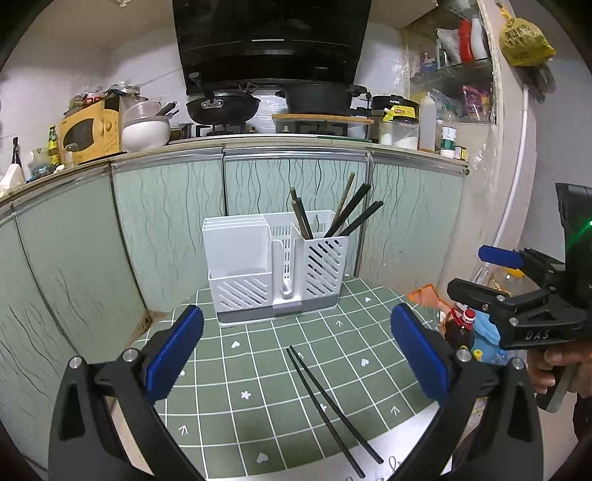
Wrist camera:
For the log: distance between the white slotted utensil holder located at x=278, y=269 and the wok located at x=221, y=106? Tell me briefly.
Straight line: 697 mm.
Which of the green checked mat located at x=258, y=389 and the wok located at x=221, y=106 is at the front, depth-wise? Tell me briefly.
The green checked mat is nearer.
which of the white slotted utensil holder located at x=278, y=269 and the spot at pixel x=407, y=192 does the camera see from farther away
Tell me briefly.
I'd go with the spot at pixel x=407, y=192.
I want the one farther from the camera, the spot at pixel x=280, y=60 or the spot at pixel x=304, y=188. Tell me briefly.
The spot at pixel x=280, y=60 is farther.
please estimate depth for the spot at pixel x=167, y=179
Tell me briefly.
Roughly 635 mm.
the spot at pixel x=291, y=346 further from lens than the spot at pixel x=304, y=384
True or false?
True.
